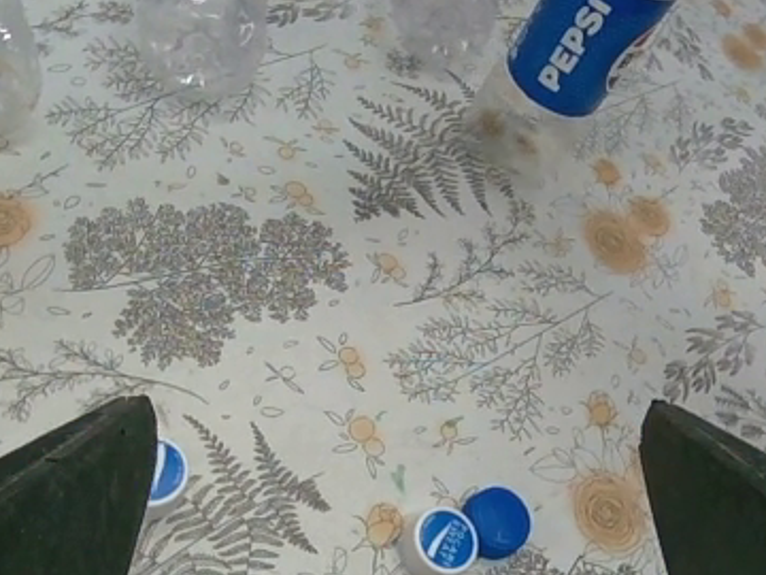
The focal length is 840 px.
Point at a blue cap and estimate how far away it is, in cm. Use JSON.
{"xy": [501, 518], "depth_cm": 36.5}
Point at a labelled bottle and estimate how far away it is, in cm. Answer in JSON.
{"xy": [445, 7], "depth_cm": 52.7}
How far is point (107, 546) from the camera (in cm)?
12.7
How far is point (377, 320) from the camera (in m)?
0.407
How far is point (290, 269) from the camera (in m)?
0.403
